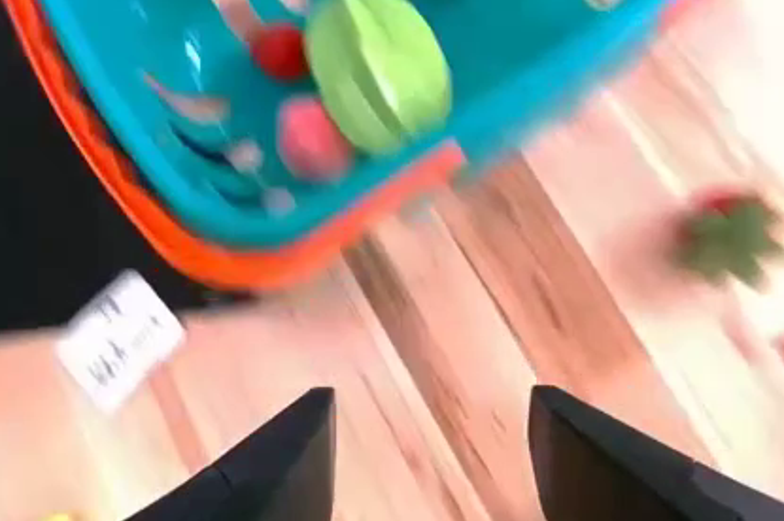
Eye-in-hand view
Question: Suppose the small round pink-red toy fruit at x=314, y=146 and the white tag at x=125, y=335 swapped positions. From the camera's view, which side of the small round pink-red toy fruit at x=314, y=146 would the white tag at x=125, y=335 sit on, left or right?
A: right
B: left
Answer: A

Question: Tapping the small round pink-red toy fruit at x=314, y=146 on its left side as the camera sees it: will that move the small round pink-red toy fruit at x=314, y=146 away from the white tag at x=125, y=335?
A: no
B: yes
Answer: B

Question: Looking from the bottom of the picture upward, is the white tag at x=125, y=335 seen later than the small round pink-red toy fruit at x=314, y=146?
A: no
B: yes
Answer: A

